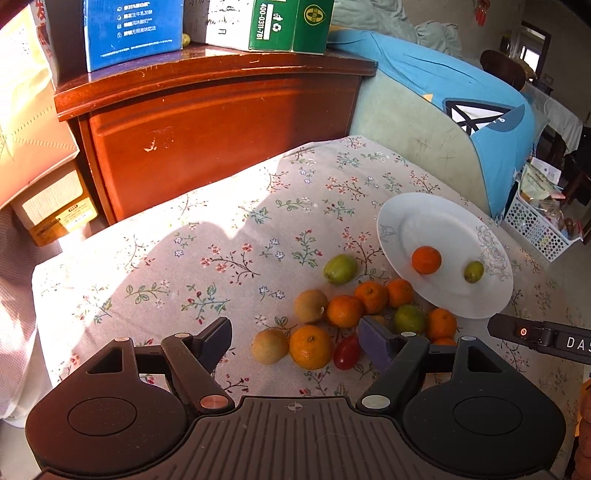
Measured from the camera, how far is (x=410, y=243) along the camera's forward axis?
0.306 metres

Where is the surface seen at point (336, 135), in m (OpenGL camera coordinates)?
(0.077, 0.227, -0.485)

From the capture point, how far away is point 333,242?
30.3 cm

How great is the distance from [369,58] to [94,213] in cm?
56.3

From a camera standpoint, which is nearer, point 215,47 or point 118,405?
point 118,405

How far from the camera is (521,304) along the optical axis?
0.270m

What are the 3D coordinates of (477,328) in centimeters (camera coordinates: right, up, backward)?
(19.6, -7.9, -24.4)

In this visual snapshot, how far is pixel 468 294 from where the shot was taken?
266mm

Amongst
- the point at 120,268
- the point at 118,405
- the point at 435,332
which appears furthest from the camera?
the point at 120,268

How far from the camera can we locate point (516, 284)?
290 mm

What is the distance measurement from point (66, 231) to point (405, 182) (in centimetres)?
56.5

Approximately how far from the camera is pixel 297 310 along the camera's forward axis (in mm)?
227

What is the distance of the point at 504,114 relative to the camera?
28.2 cm

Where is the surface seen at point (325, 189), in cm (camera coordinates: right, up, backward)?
(4.0, 8.9, -36.8)

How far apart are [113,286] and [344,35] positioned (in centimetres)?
56.7

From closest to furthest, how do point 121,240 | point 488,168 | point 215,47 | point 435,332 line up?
point 435,332 < point 121,240 < point 215,47 < point 488,168

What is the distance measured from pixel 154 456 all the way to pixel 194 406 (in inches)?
0.79

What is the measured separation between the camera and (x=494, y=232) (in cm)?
35.1

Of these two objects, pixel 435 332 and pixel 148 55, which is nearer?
pixel 435 332

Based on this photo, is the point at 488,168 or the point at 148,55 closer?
the point at 148,55

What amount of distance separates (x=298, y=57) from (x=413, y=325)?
1.110ft

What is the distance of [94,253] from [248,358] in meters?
0.205

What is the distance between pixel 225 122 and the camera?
310 mm
